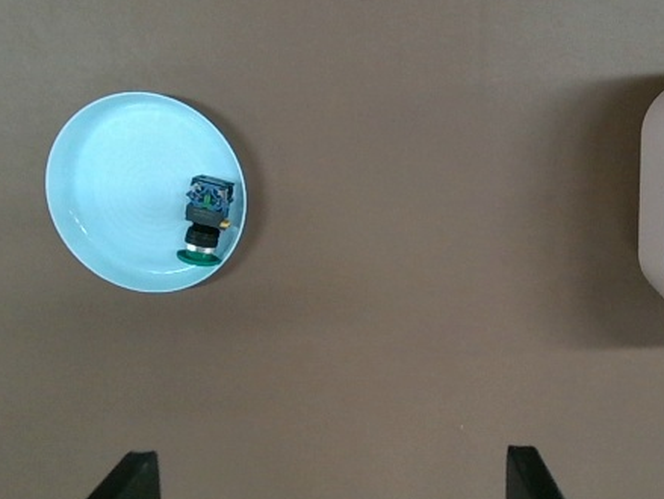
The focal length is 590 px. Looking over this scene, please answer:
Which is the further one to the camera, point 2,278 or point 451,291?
point 2,278

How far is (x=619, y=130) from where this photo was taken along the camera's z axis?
0.50 meters

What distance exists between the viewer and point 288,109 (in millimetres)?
529

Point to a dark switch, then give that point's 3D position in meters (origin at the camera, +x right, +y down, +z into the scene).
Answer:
[204,213], at (-0.112, -0.032, 0.529)

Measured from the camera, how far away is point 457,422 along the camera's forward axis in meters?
0.59

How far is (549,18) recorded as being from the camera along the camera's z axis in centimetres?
48.3

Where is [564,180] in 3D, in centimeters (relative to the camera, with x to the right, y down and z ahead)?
(21.1, -6.2, 51.6)

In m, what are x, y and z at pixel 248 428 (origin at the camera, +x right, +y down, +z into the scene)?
(-0.085, 0.186, 0.618)

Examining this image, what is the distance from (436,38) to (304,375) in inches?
13.58

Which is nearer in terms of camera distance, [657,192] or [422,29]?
[657,192]

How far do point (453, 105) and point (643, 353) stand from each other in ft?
0.99

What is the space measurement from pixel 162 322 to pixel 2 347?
17.4cm

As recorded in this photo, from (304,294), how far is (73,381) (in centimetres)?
26.5

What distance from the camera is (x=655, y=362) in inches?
21.65

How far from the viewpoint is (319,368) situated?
59.2cm

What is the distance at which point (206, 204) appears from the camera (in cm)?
52.8

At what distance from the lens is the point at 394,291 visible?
1.843 ft

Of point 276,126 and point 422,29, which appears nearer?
point 422,29
